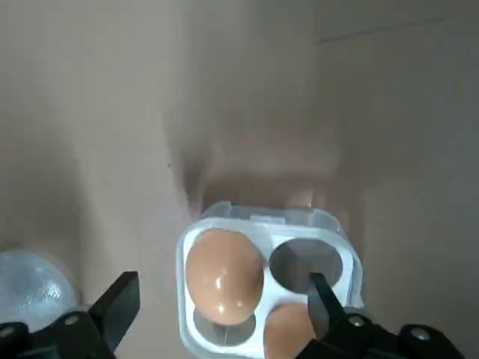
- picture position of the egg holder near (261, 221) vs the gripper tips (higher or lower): higher
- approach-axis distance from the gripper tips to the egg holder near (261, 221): 0.5 inches
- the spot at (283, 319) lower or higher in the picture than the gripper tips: lower
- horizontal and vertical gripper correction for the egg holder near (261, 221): 0.8 inches right; 1.1 inches up
